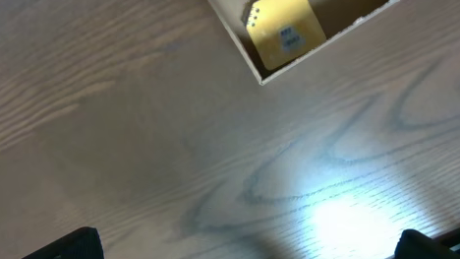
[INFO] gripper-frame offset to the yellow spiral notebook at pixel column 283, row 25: right: 1.8in / up: 0.8in / forward: 12.9in
